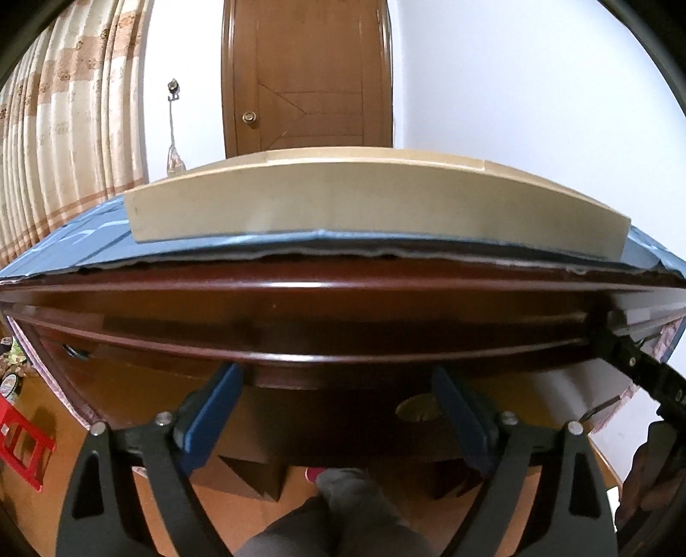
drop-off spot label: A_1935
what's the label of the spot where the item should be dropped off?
A_1935
What is the depth value of the spot at pixel 144,342?
Looks like 0.09 m.
Is it the case that the spot at pixel 303,87 lies farther from the camera than the spot at pixel 423,175?
yes
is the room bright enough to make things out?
yeah, it's well lit up top, though it's darker under the table.
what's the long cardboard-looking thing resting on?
the blue covering on the table
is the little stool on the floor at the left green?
no, it's red
Tell me the distance from the camera to the dark wooden desk at 343,309.
Estimated at 0.08 m.
For this image, determine the depth of the beige wooden box at 326,206.
It's 0.09 m away.
